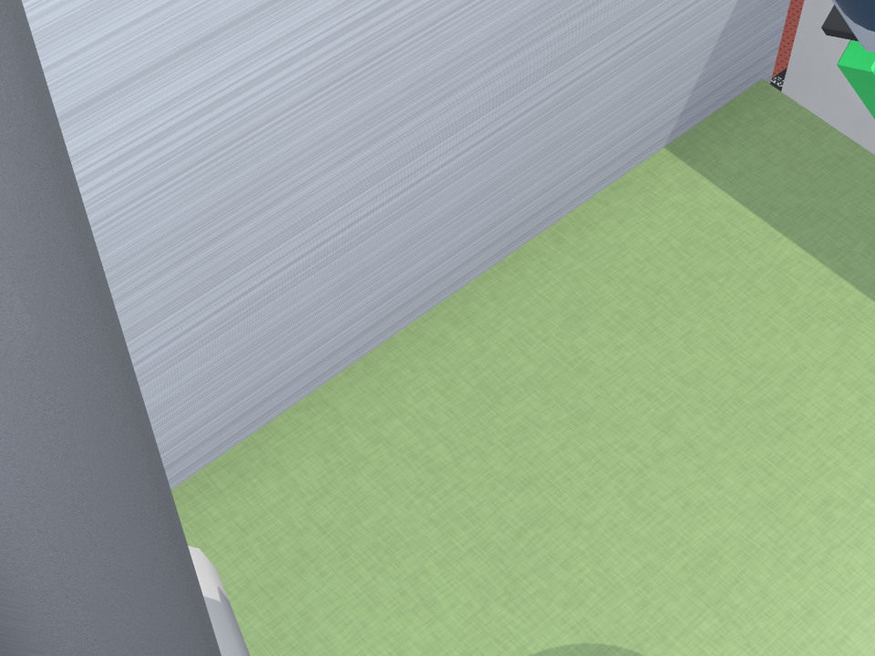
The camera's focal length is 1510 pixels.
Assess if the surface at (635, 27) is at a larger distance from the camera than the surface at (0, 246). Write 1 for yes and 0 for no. 1
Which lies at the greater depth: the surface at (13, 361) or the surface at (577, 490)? The surface at (577, 490)
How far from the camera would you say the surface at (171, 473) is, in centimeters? Approx. 84.3cm
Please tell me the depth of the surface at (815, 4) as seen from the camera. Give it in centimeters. Approx. 107.3cm
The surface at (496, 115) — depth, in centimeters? Approx. 84.8cm
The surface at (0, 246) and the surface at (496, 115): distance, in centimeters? Approx. 54.0cm
